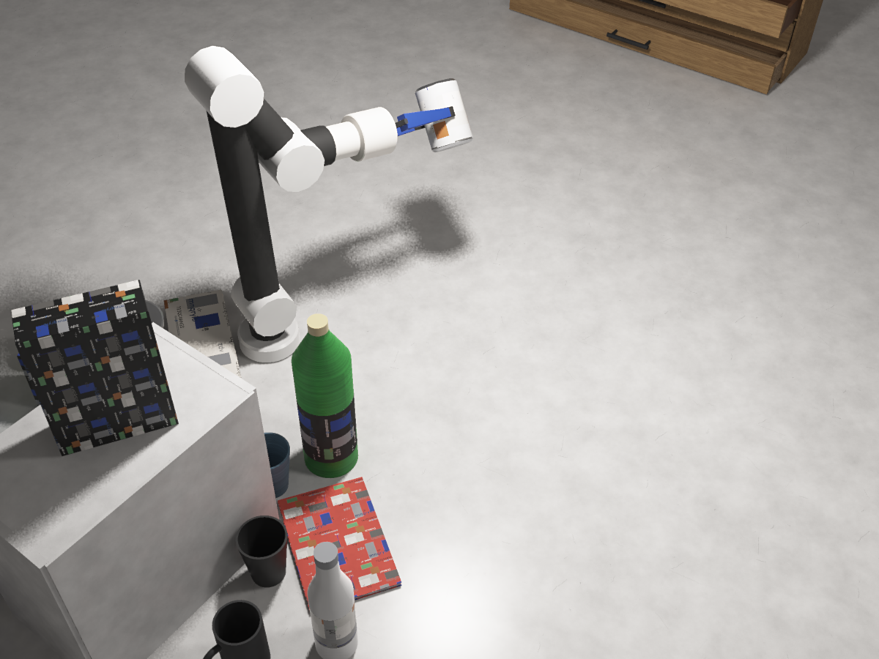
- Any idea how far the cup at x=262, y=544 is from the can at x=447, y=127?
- My estimate is 0.74 m.
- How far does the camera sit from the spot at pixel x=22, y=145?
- The depth is 2.23 m.
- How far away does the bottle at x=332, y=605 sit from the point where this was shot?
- I'd estimate 1.27 m.
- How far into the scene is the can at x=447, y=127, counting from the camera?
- Approximately 1.67 m.
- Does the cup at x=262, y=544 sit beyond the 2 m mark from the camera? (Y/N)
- N.
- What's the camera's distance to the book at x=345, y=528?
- About 1.52 m.
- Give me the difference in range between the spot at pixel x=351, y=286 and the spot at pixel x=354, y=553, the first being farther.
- About 0.43 m.
